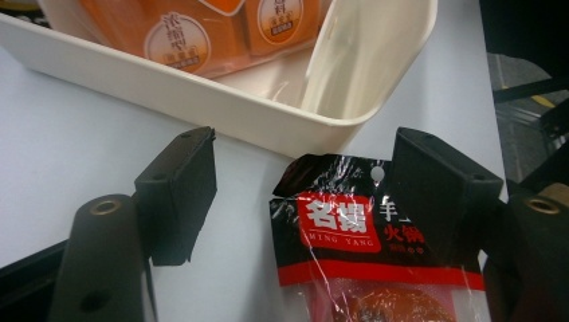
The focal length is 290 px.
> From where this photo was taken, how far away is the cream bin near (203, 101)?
around 14.3 centimeters
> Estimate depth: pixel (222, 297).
around 13.6 centimeters
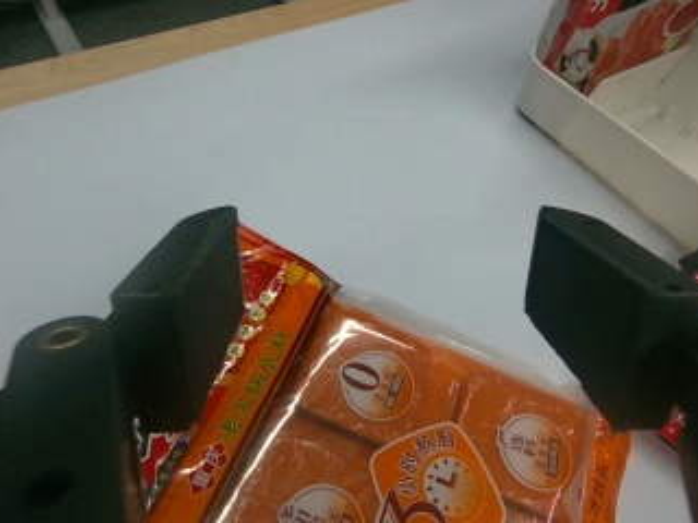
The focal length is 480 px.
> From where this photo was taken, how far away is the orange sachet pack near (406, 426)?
around 22.0 centimeters
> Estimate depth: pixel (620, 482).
around 23.6 centimeters
